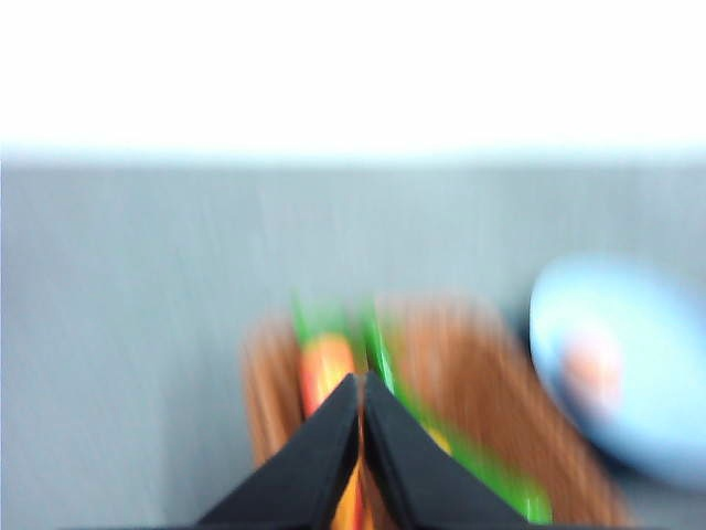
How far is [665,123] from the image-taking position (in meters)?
0.92

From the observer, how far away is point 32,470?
34.0 cm

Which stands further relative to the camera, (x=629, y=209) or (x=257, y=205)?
(x=629, y=209)

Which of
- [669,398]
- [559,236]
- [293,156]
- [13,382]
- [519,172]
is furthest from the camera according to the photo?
[519,172]

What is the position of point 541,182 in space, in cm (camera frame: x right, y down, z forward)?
(29.6, -13.9, 85.7)

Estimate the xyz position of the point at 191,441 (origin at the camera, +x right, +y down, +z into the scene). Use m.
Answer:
(-0.131, 0.132, 0.375)

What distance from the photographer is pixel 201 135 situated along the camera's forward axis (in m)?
0.72

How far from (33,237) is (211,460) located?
371mm

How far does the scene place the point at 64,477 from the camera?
34.0 cm

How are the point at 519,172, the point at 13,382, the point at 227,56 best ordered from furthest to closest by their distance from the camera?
the point at 519,172 → the point at 227,56 → the point at 13,382

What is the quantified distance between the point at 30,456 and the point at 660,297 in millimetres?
648

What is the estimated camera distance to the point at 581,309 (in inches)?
21.27

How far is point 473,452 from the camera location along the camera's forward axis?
1.281 ft

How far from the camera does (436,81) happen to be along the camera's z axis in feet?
2.49

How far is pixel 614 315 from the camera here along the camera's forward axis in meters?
0.55

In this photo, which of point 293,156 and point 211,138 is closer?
point 211,138

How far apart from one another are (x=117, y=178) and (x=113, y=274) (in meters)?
0.23

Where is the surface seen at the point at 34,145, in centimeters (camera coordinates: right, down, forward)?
(-44.3, -15.9, 67.1)

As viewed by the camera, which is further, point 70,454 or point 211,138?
point 211,138

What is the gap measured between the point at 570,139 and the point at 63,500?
34.23 inches

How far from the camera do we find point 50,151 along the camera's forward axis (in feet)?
2.23

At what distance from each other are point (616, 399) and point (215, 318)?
38.2cm

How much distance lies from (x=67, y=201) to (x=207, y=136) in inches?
7.94
